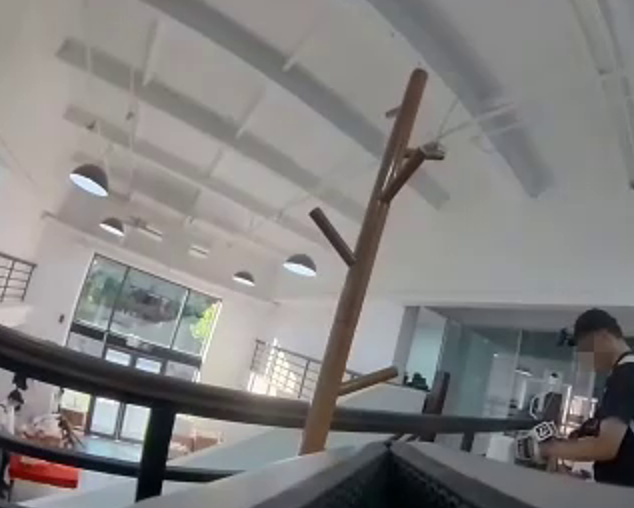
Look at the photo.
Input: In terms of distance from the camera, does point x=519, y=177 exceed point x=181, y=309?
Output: no
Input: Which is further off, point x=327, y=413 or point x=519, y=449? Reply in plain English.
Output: Point x=519, y=449 is the farther one.
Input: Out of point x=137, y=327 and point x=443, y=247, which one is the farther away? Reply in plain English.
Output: It would be point x=137, y=327.
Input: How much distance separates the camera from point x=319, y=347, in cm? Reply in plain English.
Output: Somewhere near 541 cm.
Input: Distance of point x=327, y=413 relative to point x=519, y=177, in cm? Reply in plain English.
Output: About 339 cm apart.
